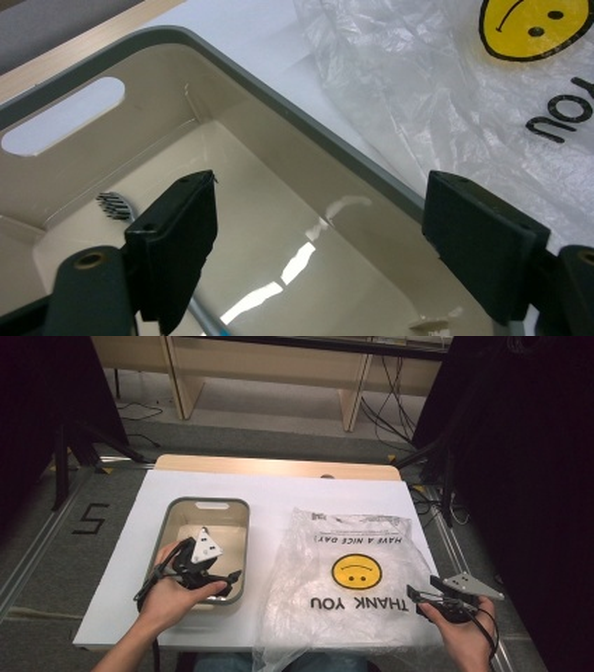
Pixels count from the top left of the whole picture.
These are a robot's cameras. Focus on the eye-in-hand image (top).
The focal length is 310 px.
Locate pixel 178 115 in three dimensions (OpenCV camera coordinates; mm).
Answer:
(-101, -45, 259)

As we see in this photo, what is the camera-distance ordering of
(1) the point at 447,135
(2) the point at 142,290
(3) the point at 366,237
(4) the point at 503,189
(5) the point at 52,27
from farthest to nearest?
1. (5) the point at 52,27
2. (1) the point at 447,135
3. (4) the point at 503,189
4. (3) the point at 366,237
5. (2) the point at 142,290

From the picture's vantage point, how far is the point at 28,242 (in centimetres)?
22.3

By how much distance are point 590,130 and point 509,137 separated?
0.059 meters

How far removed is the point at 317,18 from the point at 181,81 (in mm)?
174

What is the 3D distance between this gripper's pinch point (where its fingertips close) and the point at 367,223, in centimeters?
6.6

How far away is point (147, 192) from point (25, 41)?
2.122m

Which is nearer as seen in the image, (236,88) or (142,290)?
(142,290)

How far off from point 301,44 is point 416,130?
0.505 feet

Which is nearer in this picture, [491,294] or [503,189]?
[491,294]

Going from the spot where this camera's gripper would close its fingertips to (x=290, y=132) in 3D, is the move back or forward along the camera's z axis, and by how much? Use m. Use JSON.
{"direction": "forward", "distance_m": 0.057}

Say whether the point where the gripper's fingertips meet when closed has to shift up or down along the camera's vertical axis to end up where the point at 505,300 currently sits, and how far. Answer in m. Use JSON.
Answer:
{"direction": "down", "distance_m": 0.023}

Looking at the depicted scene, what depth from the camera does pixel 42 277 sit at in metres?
0.215

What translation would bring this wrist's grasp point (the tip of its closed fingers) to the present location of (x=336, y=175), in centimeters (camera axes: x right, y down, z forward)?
(1.1, -0.4, 4.7)

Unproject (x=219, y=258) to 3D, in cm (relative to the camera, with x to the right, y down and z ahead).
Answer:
(-5.3, 6.2, 20.8)

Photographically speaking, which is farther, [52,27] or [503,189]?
[52,27]

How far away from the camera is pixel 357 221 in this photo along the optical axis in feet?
0.582

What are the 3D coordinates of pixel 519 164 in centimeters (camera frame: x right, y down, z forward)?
(16.2, -0.3, 22.0)

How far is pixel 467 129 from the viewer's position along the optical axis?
0.789ft

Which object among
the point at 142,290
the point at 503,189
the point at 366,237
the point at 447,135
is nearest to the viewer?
the point at 142,290

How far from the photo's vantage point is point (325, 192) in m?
0.188

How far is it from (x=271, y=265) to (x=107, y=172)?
0.156 metres

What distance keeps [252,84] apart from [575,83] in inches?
10.65

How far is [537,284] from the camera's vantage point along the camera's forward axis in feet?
0.215

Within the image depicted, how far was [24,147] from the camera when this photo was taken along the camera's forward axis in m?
0.288

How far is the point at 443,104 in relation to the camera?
0.840 feet

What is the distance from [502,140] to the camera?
23.2 centimetres
